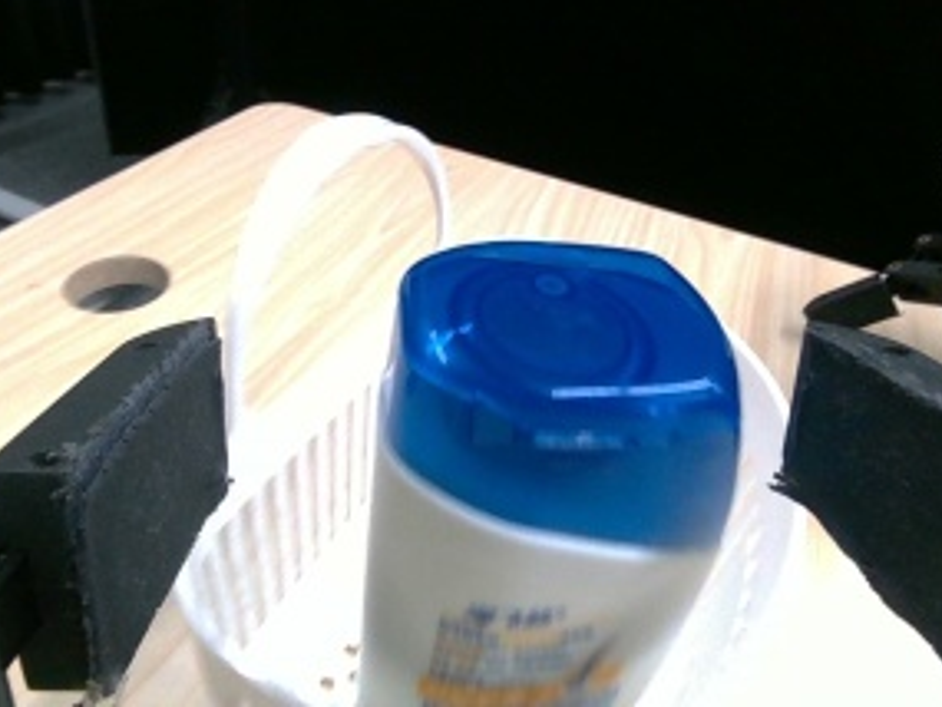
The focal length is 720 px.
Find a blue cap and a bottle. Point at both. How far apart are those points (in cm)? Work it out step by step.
Blue cap: pixel (563, 401), depth: about 8.3 cm
Bottle: pixel (553, 490), depth: about 8.6 cm
Gap across the image: about 1.1 cm
Depth gap = 8.6 - 8.3 = 0.3 cm
Distance = sqrt(gap across the image^2 + depth gap^2) = sqrt(1.1^2 + 0.3^2) = 1.1 cm
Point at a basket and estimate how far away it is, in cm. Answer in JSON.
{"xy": [269, 583], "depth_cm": 18.7}
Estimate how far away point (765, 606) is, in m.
0.147
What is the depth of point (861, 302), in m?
0.365
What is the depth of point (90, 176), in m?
1.715
